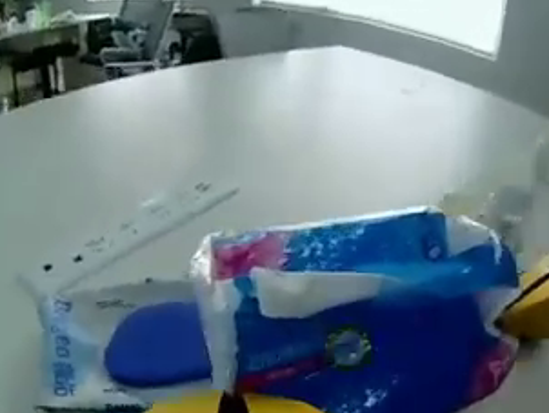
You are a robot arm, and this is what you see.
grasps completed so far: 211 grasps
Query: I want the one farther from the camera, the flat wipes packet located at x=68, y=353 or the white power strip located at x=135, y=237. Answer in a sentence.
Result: The white power strip, it's more distant.
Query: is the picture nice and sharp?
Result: no, it's pretty soft and blurry, especially in the background.
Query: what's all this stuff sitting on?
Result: a pale, smooth tabletop
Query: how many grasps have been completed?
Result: 211 grasps
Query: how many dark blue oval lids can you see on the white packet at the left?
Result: just one
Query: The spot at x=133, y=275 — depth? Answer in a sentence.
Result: The spot at x=133, y=275 sits about 351 millimetres away.
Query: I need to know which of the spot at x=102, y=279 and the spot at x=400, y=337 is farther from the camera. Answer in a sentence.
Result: The spot at x=102, y=279 lies farther out.
